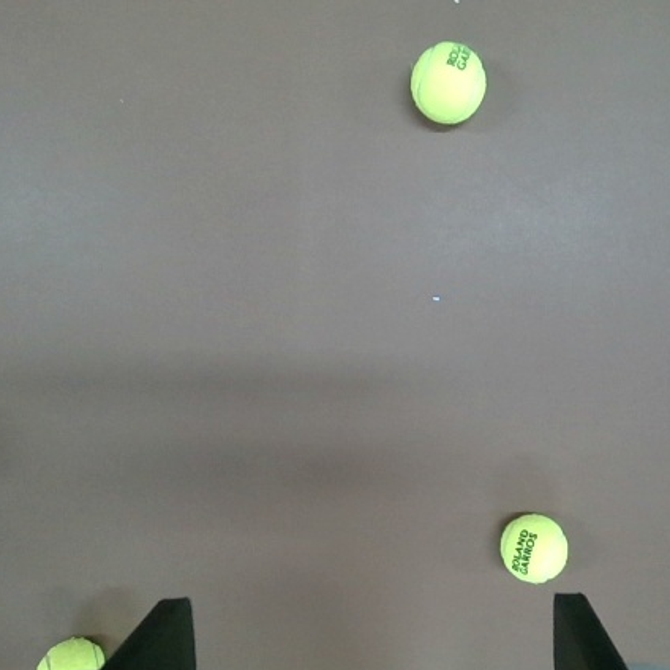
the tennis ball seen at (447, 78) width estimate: 6.7 centimeters
